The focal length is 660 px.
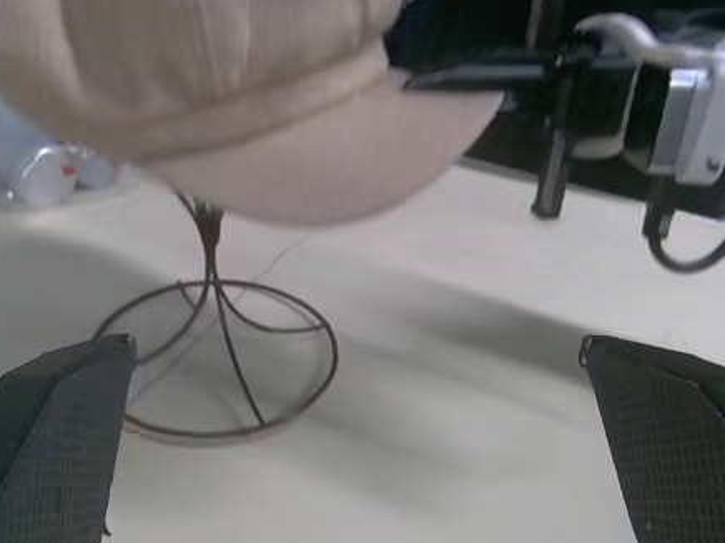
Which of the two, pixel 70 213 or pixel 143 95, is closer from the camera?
pixel 143 95

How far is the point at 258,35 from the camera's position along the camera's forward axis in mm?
241

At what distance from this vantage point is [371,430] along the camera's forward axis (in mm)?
370

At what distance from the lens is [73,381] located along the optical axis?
0.076m

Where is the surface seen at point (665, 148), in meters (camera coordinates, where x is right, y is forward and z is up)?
(0.133, 0.305, 0.054)

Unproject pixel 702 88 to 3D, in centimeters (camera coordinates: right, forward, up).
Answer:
(14.3, 29.3, 7.7)

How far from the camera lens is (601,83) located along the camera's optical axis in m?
0.306

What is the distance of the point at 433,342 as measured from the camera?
0.445 meters

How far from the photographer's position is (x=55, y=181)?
53.3cm

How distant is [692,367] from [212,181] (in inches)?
8.02

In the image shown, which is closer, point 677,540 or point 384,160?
point 677,540

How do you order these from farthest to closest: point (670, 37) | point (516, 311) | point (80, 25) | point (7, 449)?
point (516, 311), point (670, 37), point (80, 25), point (7, 449)

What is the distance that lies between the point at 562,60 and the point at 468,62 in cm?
4.6

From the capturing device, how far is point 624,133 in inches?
12.36

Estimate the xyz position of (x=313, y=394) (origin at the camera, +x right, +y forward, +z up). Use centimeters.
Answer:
(-3.0, 38.8, -7.4)

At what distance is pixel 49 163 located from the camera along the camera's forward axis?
1.714 ft

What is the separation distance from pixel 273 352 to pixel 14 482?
0.358 meters

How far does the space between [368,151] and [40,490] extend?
220mm

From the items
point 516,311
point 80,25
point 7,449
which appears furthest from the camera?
point 516,311

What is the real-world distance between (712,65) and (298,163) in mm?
181

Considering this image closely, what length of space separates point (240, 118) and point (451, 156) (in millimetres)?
86

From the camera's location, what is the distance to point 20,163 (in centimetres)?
50.9

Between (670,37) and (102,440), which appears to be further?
(670,37)
